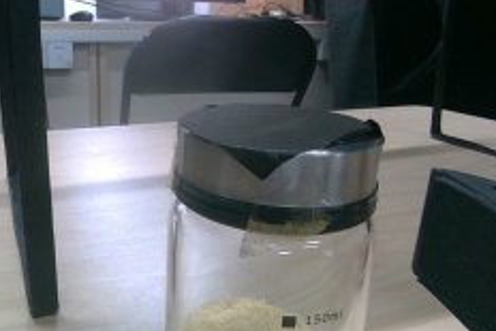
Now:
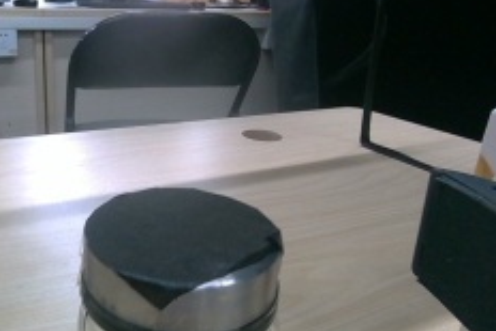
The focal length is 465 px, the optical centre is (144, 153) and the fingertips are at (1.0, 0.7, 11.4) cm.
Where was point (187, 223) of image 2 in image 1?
[280, 110]
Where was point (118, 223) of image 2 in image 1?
[212, 111]
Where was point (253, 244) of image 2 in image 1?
[352, 129]
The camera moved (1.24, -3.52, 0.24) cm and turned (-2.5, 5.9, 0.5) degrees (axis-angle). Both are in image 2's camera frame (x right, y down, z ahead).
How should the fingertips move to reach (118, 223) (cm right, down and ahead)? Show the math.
Same point in image 1: (212, 111)
Lens distortion: small
Corrected for the turn = (212, 111) rotated by (2.5, -5.9, -0.5) degrees = (163, 91)
Parallax in y = 91 - 223 = -132 px
Pixels from centre = 91 - 153 = -62 px
Depth = (focal length * move down - pixels from centre * move ahead) / parallax = (465 * (-3.52) - (-62) * 0.24) / (-132) = (-1636.8 - (-14.88)) / (-132) = -1621.92 / (-132) = 12.3 cm
Right of the camera = (x - centre x) * depth / focal length = (118 - 144) * 12.3 / 465 = -0.7 cm
Down from the camera = (y - centre y) * depth / focal length = (223 - 153) * 12.3 / 465 = 1.9 cm
Offset = (right, down, depth) - fingertips = (-0.7, 1.9, 12.3) - (1.0, 0.7, 11.4) = (-1.7, 1.2, 0.9) cm
If I closed now, would that point be between the fingertips? maybe
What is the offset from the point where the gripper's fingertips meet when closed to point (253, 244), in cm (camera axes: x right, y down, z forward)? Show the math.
Same point in image 1: (352, 129)
Lens distortion: small
Corrected for the turn = (352, 129) rotated by (2.5, -5.9, -0.5) degrees = (297, 108)
Parallax in y = 108 - 244 = -136 px
Pixels from centre = 108 - 153 = -45 px
Depth = (focal length * move down - pixels from centre * move ahead) / parallax = (465 * (-3.52) - (-45) * 0.24) / (-136) = (-1636.8 - (-10.8)) / (-136) = -1626 / (-136) = 12.0 cm
Right of the camera = (x - centre x) * depth / focal length = (253 - 144) * 12.0 / 465 = 2.8 cm
Down from the camera = (y - centre y) * depth / focal length = (244 - 153) * 12.0 / 465 = 2.3 cm
Offset = (right, down, depth) - fingertips = (2.8, 2.3, 12.0) - (1.0, 0.7, 11.4) = (1.8, 1.6, 0.6) cm
If I closed now, would that point be between the fingertips? maybe
